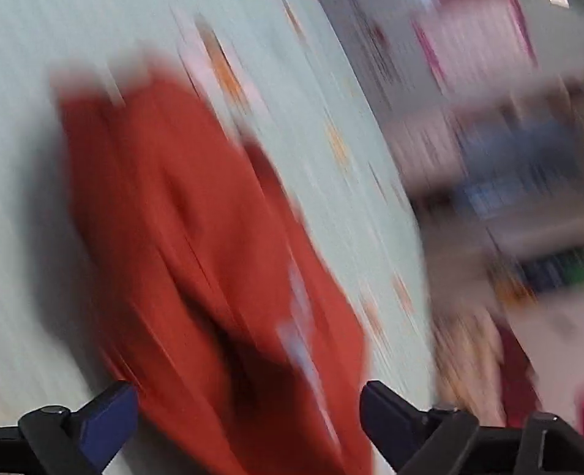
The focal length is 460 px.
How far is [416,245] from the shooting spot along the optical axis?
1.792 metres

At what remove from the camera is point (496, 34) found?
2.181 m

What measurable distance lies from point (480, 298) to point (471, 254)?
1.018 ft

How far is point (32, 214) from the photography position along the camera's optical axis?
0.220 m

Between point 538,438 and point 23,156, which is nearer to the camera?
point 538,438

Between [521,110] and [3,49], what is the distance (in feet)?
10.732

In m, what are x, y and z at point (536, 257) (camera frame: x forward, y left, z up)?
(2.931, -1.755, -0.108)

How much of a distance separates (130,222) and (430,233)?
11.395 ft

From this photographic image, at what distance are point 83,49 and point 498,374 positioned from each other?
1981 mm

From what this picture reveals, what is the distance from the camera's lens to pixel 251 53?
651 millimetres

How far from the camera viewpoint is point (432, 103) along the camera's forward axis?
248.1 centimetres

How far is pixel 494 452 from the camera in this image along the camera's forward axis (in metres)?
0.088

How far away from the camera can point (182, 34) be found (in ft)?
1.493

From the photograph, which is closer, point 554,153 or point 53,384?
point 53,384

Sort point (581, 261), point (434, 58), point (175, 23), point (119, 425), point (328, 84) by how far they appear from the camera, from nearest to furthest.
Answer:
point (119, 425)
point (175, 23)
point (328, 84)
point (434, 58)
point (581, 261)

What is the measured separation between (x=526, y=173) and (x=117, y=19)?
3.409 metres

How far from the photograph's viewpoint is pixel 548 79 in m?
2.251

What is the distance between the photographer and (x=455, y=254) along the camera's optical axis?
9.769ft

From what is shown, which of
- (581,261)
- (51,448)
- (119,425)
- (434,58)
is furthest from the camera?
(581,261)

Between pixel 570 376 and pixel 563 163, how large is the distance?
1.652 m

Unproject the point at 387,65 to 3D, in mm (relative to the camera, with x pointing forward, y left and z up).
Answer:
(2402, -544, 964)

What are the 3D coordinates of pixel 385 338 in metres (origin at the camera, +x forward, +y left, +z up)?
(0.917, -0.196, -0.204)
